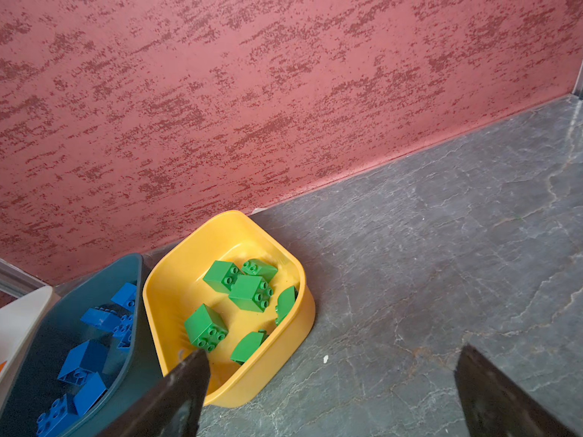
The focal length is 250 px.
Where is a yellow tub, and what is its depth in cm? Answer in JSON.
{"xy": [230, 238], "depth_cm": 42.5}
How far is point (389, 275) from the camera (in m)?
0.309
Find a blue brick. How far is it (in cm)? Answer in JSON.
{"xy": [84, 362], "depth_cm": 34.4}
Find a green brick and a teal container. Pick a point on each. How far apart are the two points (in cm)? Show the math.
Green brick: pixel (207, 331), depth ≈ 30.6 cm
Teal container: pixel (37, 387), depth ≈ 32.4 cm
Offset across the image ≈ 23.9 cm
Depth offset = 32.4 - 30.6 = 1.8 cm
Distance = sqrt(offset across the image^2 + depth offset^2) = sqrt(23.9^2 + 1.8^2) = 24.0 cm
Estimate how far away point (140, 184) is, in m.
0.465
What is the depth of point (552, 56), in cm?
40.4
